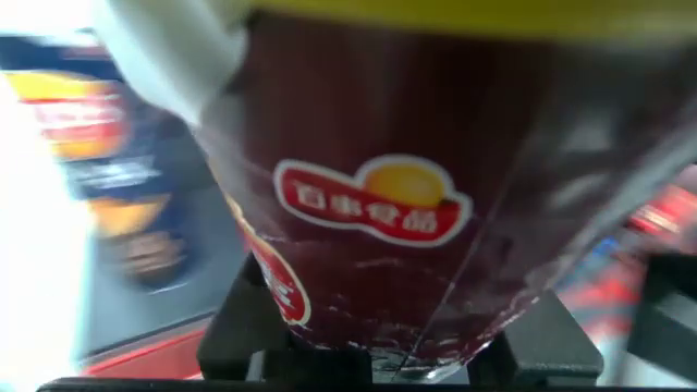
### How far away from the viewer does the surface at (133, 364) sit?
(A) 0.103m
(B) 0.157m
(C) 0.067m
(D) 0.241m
D

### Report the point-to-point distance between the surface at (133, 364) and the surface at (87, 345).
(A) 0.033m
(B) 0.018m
A

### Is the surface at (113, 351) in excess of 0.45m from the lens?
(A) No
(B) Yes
A

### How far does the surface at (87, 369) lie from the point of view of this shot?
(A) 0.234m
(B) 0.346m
A

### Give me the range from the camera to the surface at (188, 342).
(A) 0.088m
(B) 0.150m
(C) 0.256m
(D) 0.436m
C

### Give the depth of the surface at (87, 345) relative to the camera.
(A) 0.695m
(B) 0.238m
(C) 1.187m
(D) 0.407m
B

